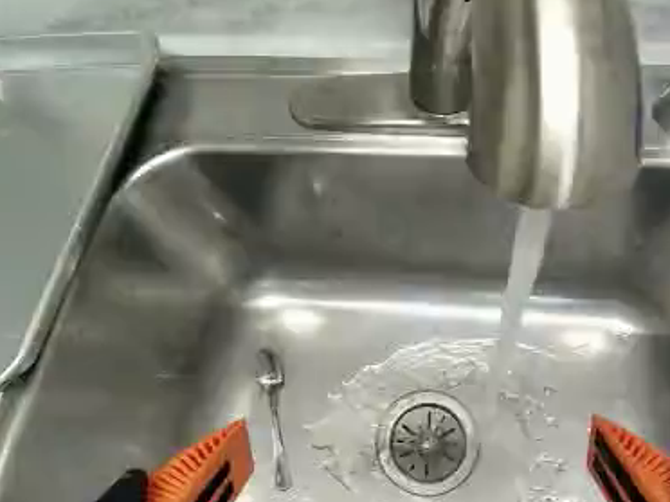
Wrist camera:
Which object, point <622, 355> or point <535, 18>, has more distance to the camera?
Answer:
Point <622, 355>
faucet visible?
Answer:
Yes
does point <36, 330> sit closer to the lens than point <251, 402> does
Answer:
Yes
